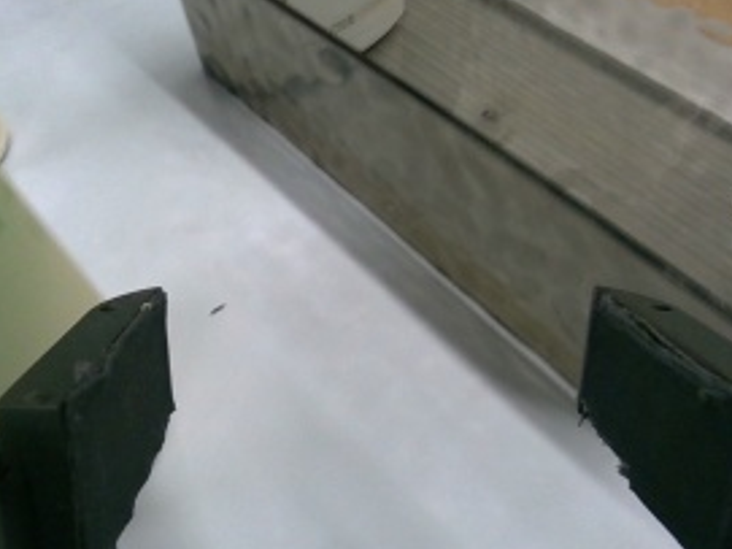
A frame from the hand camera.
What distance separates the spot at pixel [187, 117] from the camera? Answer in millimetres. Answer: That's 279 mm.
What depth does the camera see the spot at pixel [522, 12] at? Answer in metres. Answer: Close to 0.311 m.
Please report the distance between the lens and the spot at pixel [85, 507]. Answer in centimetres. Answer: Looks like 6.5 cm.
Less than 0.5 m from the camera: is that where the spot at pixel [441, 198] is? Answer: yes
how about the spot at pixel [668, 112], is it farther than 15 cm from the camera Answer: yes
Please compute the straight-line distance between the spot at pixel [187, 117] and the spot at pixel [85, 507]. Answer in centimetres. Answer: Best guess: 24.3 cm.
